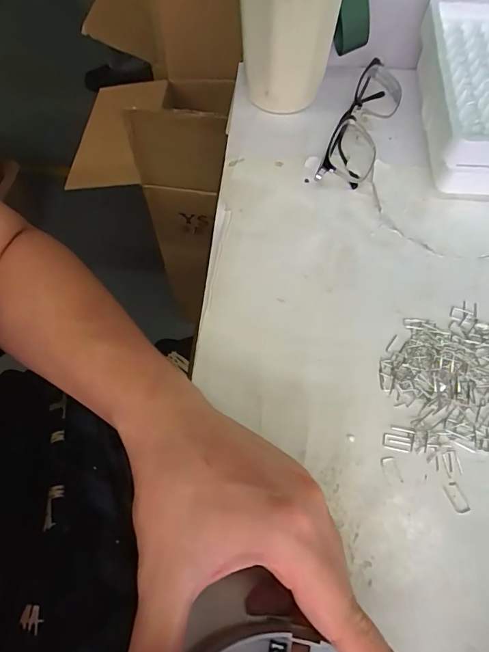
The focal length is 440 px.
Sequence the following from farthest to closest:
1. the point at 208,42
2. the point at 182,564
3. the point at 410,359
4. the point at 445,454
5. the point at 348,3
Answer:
the point at 208,42 > the point at 348,3 > the point at 410,359 > the point at 445,454 > the point at 182,564

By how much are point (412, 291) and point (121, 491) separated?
0.964 feet

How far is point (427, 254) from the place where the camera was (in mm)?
328

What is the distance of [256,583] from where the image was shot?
0.754 ft

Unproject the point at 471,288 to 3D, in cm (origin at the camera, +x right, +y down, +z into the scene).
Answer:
(16.3, -2.7, 31.3)

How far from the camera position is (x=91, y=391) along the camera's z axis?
0.23m

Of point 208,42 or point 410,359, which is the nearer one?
point 410,359

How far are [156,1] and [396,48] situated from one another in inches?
22.49

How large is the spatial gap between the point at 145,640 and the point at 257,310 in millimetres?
195

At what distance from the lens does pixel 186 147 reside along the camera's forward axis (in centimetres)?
65.8

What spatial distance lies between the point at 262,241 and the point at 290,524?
0.692ft

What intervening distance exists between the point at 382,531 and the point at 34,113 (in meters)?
1.14

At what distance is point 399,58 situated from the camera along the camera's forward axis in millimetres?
407

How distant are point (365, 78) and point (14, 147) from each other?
39.87 inches

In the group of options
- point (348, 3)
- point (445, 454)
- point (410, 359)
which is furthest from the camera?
point (348, 3)

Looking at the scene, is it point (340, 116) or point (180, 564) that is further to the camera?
point (340, 116)

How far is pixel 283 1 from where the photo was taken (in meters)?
0.31

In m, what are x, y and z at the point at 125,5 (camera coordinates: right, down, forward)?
(-0.220, -0.592, 0.805)

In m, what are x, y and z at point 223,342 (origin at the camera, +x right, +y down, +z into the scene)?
(-0.014, 0.011, 0.293)

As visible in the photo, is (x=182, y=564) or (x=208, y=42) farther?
(x=208, y=42)

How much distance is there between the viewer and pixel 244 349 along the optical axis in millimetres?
292

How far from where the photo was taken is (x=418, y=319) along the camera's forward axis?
30.2 centimetres

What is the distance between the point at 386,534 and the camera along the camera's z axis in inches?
9.53
